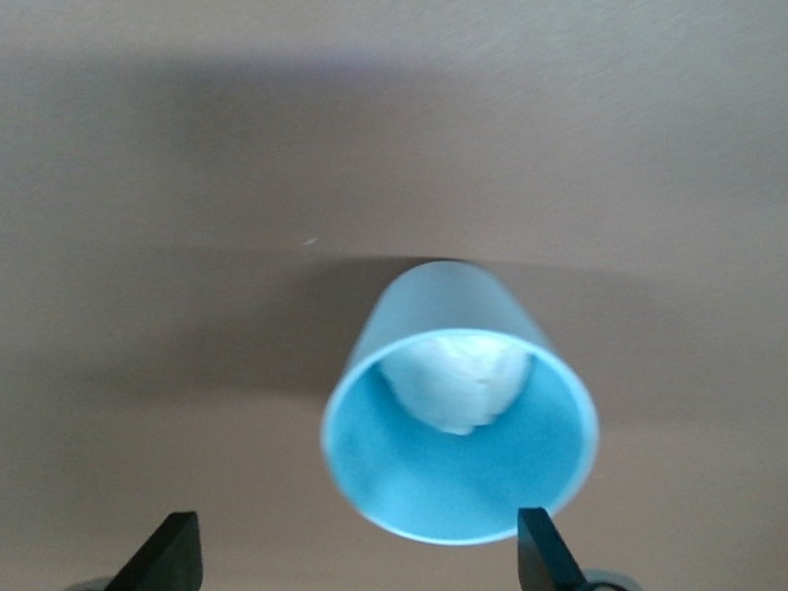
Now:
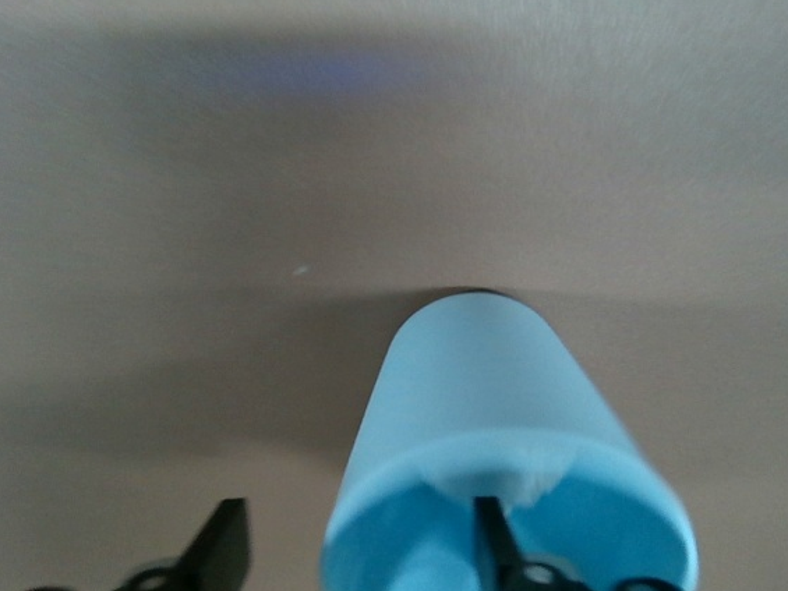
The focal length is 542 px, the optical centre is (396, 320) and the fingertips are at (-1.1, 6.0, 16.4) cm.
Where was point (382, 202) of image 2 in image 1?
[376, 189]
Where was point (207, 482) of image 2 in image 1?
[221, 424]
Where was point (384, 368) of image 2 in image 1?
[368, 322]
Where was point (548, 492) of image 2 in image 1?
[498, 413]
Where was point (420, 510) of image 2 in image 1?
[398, 431]
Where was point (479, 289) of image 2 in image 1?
[451, 259]
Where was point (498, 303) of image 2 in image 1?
[466, 270]
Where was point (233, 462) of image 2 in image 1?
[244, 405]
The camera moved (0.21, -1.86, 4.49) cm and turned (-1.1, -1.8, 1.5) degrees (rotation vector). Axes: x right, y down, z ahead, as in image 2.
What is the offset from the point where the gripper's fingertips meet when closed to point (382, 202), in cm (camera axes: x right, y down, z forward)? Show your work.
Same point in image 1: (376, 189)
Lens distortion: small
Without the rotation = (376, 189) rotated by (1.1, 1.8, -1.5) degrees = (389, 178)
Disparity in y = 178 - 202 = -24 px
Pixels from centre = 178 - 320 = -142 px
Depth = (focal length · move down - pixels from centre · move ahead) / disparity = (542 · (-1.86) - (-142) · 4.49) / (-24) = (-1008.12 - (-637.58)) / (-24) = -370.54 / (-24) = 15.4 cm
Right of the camera = (x - centre x) · depth / focal length = (382 - 396) · 15.4 / 542 = -0.4 cm
Down from the camera = (y - centre y) · depth / focal length = (202 - 320) · 15.4 / 542 = -3.4 cm
From the fingertips = (right, down, depth) - fingertips = (-0.4, -3.4, 15.4) - (-1.1, 6.0, 16.4) = (0.7, -9.4, -1.0) cm
Is that point where the fingertips would close? no
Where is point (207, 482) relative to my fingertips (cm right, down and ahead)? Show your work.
Same point in image 1: (221, 424)
Lens distortion: small
Without the rotation = (221, 424) rotated by (1.1, 1.8, -1.5) degrees = (243, 417)
Disparity in y = 417 - 482 = -65 px
Pixels from centre = 417 - 320 = 97 px
Depth = (focal length · move down - pixels from centre · move ahead) / disparity = (542 · (-1.86) - 97 · 4.49) / (-65) = (-1008.12 - 435.53) / (-65) = -1443.65 / (-65) = 22.2 cm
Right of the camera ≈ -7.9 cm
Down from the camera ≈ 6.8 cm
From the fingertips = (right, down, depth) - fingertips = (-7.9, 6.8, 22.2) - (-1.1, 6.0, 16.4) = (-6.8, 0.8, 5.8) cm
Is that point where the fingertips would close? no
